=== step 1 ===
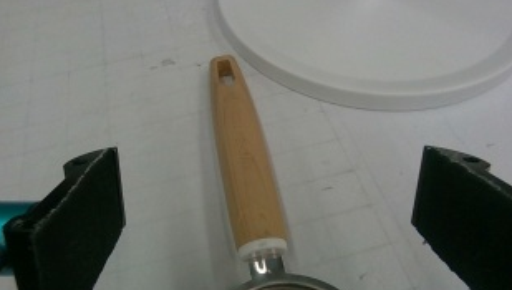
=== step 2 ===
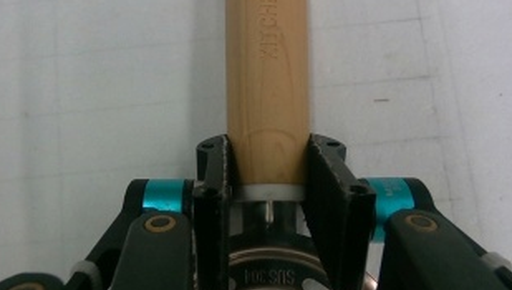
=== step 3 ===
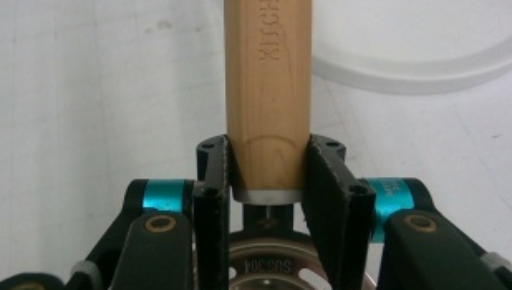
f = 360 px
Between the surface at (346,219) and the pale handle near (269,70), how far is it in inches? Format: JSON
{"answer_in": 1.7}
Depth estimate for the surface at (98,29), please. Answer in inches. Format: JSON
{"answer_in": 8.2}
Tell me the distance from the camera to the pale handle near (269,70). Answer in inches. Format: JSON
{"answer_in": 3.8}
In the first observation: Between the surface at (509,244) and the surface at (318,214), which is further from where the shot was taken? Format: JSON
{"answer": "surface at (318,214)"}
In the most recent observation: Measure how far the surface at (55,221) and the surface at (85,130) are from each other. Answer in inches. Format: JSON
{"answer_in": 1.9}
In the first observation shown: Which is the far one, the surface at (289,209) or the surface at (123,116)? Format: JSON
{"answer": "surface at (123,116)"}
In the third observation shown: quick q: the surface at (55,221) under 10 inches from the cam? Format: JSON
{"answer": true}
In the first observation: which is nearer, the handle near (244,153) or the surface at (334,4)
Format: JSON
{"answer": "handle near (244,153)"}
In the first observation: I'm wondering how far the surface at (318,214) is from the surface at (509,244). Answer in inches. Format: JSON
{"answer_in": 4.0}
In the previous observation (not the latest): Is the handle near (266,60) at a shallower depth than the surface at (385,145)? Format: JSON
{"answer": true}
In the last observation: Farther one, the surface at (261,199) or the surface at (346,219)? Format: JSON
{"answer": "surface at (261,199)"}
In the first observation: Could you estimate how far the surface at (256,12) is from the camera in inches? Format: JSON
{"answer_in": 9.3}
